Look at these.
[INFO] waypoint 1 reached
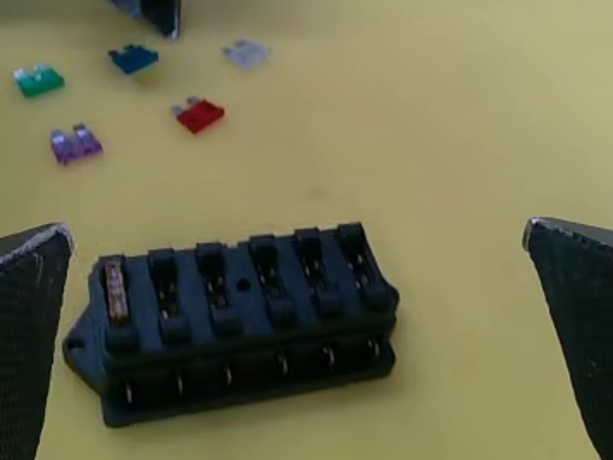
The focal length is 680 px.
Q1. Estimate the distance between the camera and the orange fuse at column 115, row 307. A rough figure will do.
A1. Around 0.20 m.

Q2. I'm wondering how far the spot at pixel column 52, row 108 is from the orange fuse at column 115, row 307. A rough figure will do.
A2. Around 0.13 m.

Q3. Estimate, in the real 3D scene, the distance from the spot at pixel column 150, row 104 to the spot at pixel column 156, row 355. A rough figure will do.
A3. Around 0.14 m.

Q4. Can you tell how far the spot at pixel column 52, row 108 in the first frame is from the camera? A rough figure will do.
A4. Around 0.28 m.

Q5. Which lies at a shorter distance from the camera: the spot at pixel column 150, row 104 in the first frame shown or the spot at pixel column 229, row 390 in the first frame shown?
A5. The spot at pixel column 229, row 390 in the first frame shown.

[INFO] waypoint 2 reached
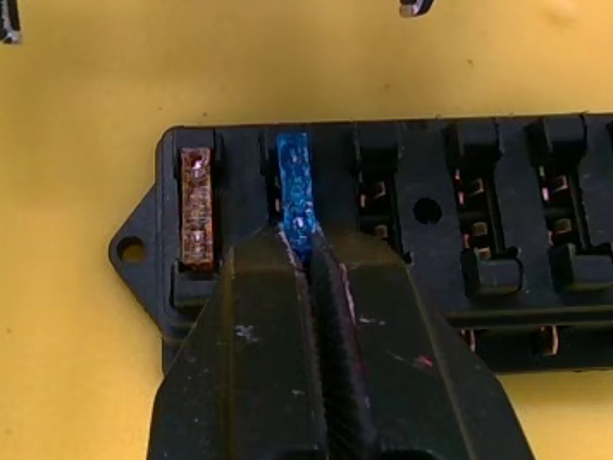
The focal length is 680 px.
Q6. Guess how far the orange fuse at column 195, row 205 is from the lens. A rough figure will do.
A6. Around 0.11 m.

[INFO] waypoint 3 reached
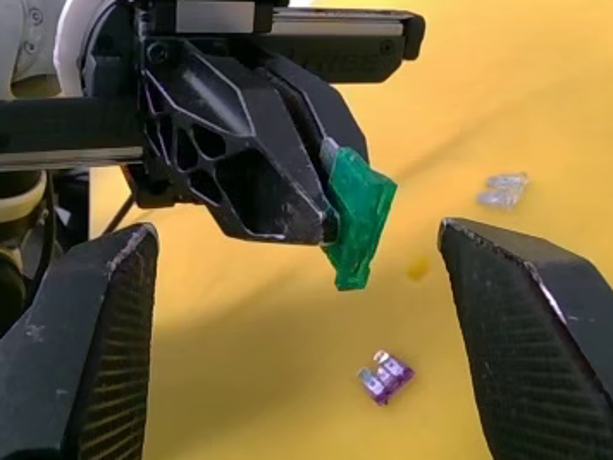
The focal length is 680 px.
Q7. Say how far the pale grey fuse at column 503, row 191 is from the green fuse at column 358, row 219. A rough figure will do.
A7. Around 0.24 m.

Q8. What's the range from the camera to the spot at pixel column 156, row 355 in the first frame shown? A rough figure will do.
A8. Around 0.20 m.

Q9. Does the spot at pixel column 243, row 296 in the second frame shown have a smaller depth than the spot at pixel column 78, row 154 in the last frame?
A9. Yes.

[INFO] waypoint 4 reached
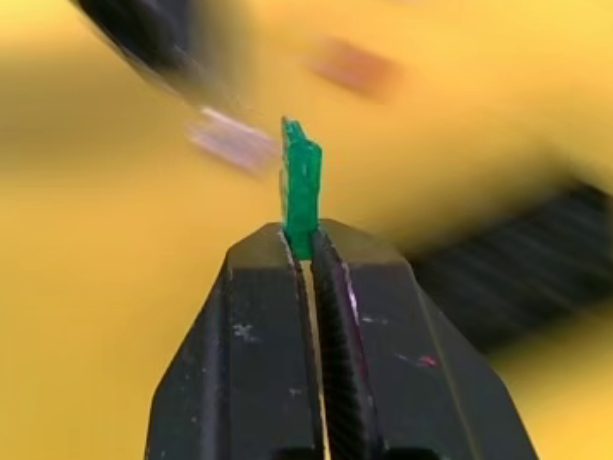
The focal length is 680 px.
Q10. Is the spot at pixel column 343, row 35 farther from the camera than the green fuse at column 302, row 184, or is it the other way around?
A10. The spot at pixel column 343, row 35.

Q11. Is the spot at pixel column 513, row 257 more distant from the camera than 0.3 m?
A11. No.

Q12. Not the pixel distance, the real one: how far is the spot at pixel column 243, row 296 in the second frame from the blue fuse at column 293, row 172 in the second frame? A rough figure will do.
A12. Around 0.04 m.

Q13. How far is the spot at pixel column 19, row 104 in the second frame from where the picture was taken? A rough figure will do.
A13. Around 0.14 m.

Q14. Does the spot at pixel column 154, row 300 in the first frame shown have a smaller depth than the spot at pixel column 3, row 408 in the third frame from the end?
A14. No.

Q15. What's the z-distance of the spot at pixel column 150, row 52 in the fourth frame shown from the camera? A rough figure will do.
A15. Around 0.13 m.

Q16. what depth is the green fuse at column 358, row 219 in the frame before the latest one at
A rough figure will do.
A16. Around 0.10 m.

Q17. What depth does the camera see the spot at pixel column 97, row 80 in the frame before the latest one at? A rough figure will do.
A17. Around 0.16 m.

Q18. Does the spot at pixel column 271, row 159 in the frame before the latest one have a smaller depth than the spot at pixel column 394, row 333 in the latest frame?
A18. No.

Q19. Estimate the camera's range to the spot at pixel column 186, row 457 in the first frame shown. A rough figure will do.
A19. Around 0.20 m.

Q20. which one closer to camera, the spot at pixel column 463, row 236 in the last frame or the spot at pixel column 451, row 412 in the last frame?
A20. The spot at pixel column 451, row 412 in the last frame.

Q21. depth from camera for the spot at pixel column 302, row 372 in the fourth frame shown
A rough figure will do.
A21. Around 0.07 m.

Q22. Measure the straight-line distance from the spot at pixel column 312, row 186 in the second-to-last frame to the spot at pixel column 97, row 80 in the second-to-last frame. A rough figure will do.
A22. Around 0.08 m.

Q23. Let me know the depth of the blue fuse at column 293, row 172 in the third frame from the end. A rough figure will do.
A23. Around 0.11 m.

